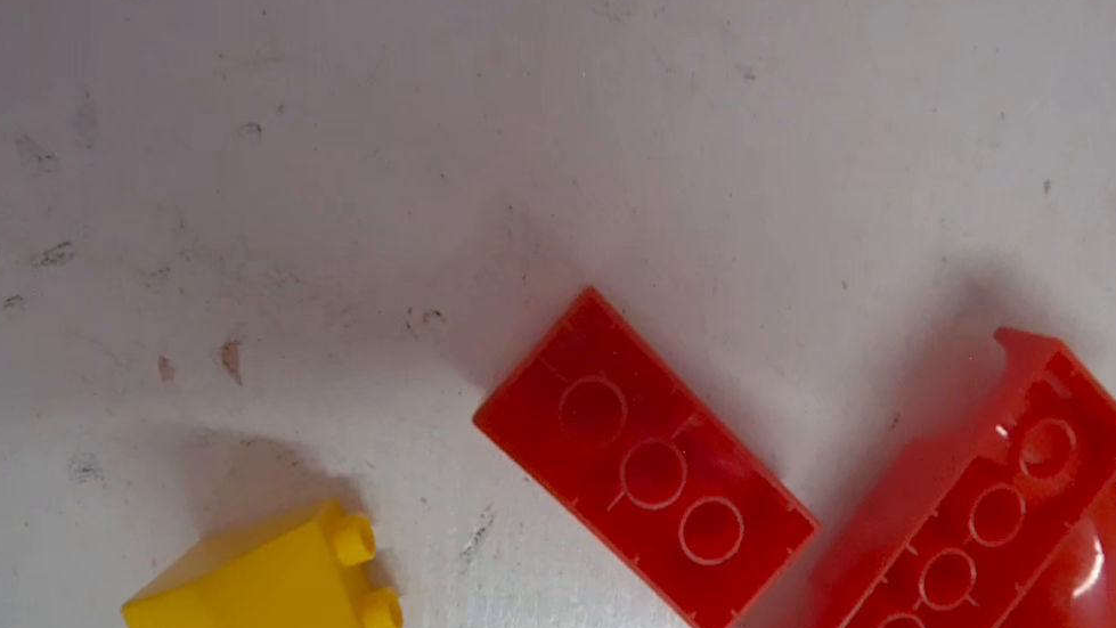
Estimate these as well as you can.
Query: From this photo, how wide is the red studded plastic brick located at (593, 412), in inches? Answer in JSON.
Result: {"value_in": 1.2}
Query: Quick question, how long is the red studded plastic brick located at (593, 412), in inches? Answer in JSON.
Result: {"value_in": 2.5}
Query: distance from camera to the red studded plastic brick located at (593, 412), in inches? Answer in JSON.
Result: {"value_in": 5.6}
